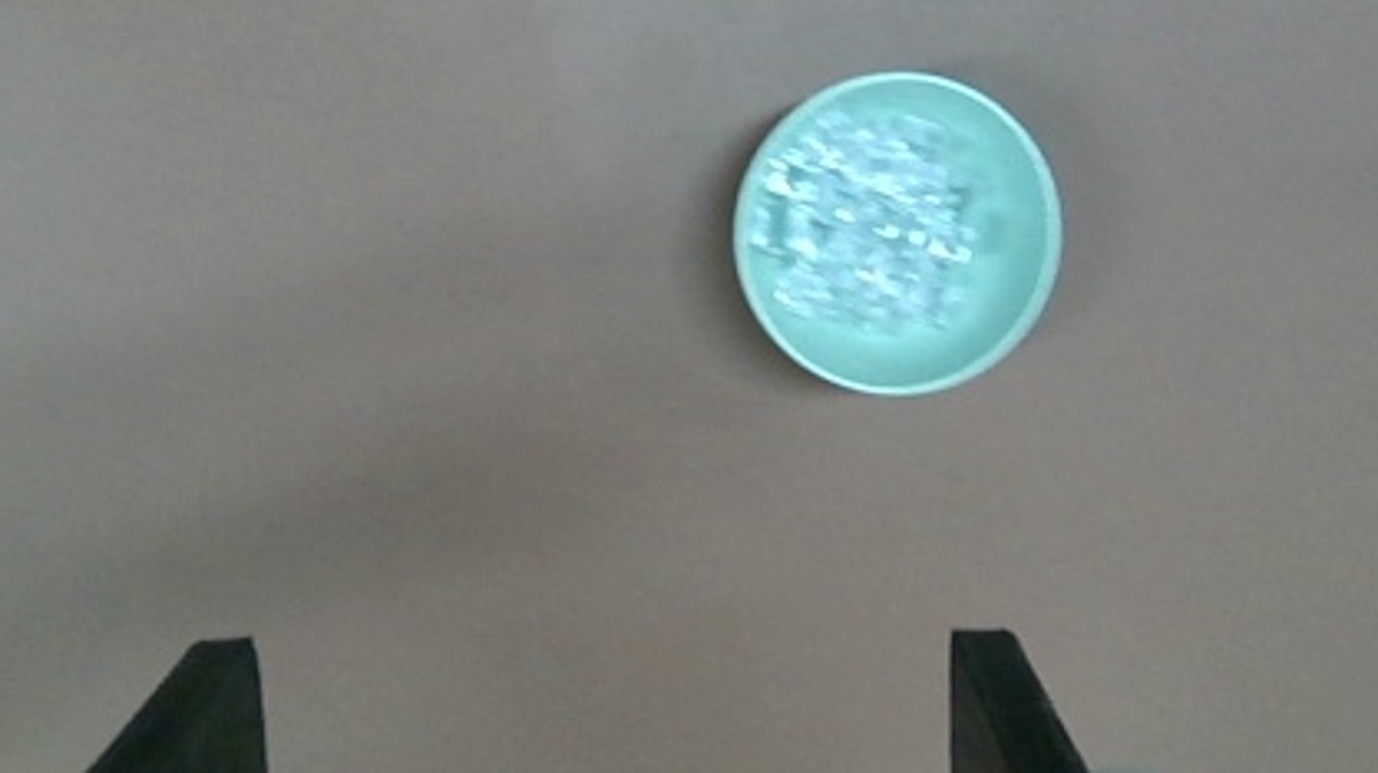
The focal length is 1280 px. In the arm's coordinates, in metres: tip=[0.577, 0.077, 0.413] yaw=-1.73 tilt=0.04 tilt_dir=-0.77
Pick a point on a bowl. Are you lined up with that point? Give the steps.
Bowl: pixel (900, 226)
Where the gripper would land: (638, 255)
Offset right in the picture: about 0.114 m
Offset up in the picture: about 0.013 m
Picture right, in the arm's axes = (cos(yaw), sin(yaw)) = (cos(-1.73), sin(-1.73)) = (-0.159, -0.987)
Picture up, in the arm's axes = (-sin(yaw), cos(yaw)) = (0.987, -0.159)
Move = offset right * picture right + offset up * picture up = 0.114 * (-0.159, -0.987) + 0.013 * (0.987, -0.159) = (-0.005, -0.115) m
New position = tip + move = (0.577, 0.077) + (-0.005, -0.115) = (0.572, -0.038) m
Distance to move = sqrt((-0.005)^2 + (-0.115)^2) = 0.115 m
Lined up (within 0.02 m)? 0.115 >= 0.02, so no
